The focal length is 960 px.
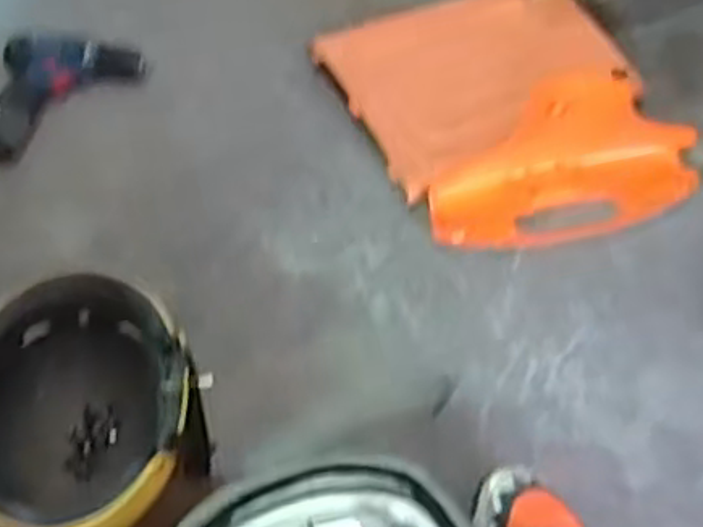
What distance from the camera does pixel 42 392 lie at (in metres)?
0.898

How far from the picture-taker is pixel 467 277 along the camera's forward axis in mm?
1043

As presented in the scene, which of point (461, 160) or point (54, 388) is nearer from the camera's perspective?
point (54, 388)

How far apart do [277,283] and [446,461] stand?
26.0 centimetres

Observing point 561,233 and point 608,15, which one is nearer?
point 561,233

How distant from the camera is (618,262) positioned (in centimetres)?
105.6

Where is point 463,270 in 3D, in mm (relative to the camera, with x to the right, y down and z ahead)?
(119, 8, 1049)

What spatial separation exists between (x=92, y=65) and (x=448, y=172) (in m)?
0.465

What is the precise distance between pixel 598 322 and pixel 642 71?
349mm

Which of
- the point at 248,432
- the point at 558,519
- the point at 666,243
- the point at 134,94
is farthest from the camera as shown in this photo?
the point at 134,94

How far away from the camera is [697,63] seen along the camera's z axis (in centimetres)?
116.6

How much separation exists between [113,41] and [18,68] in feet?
0.421

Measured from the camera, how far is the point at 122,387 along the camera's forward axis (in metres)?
0.910

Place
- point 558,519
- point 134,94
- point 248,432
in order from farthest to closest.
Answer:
1. point 134,94
2. point 248,432
3. point 558,519

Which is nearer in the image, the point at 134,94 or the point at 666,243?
the point at 666,243

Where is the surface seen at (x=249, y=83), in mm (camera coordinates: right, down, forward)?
(-127, -225, 1186)

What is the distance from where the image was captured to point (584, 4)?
1254mm

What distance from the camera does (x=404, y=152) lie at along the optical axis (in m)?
1.092

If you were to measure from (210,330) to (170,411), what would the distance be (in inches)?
6.96

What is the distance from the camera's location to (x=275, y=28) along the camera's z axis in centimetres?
121.8

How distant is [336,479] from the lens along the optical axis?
2.787 feet

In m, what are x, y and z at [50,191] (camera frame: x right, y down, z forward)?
(-0.354, -0.085, 1.103)

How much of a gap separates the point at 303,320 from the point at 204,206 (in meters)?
0.195
